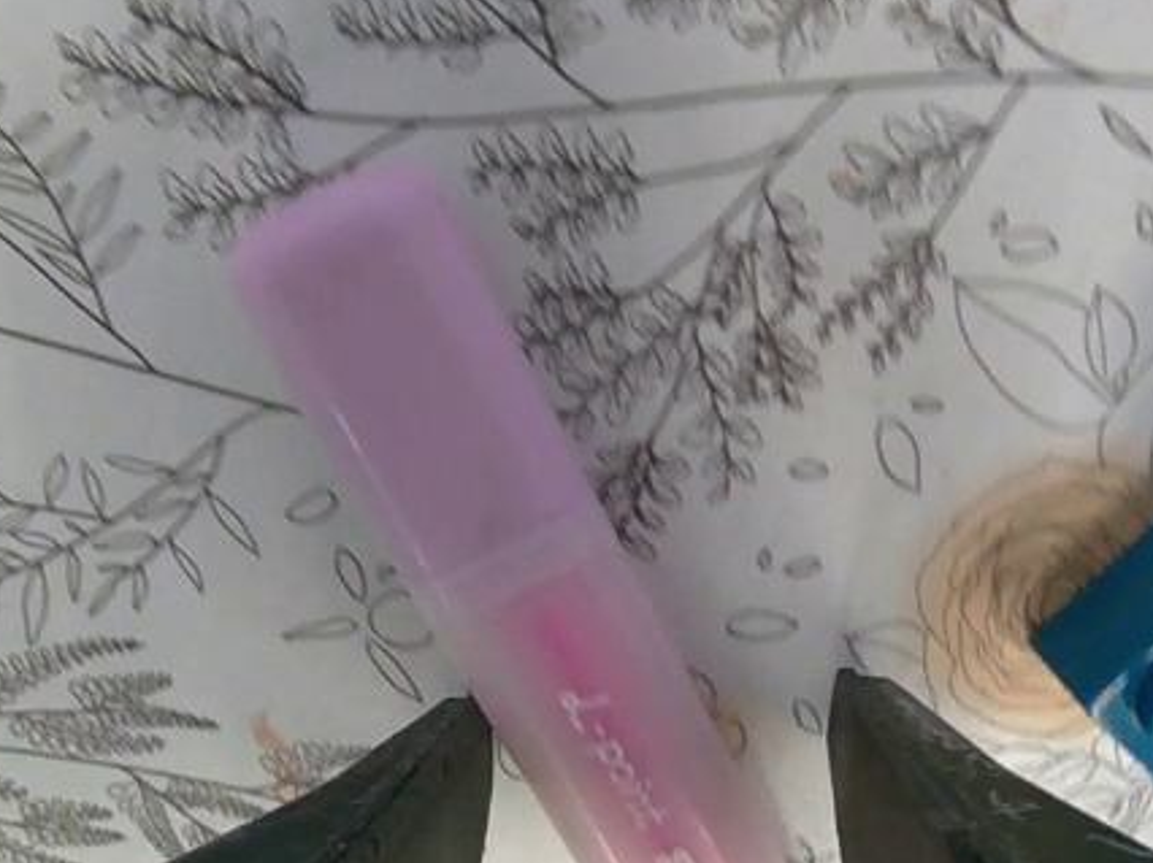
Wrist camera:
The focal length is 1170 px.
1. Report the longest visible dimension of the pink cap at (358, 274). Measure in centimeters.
It's about 4.5 cm long.
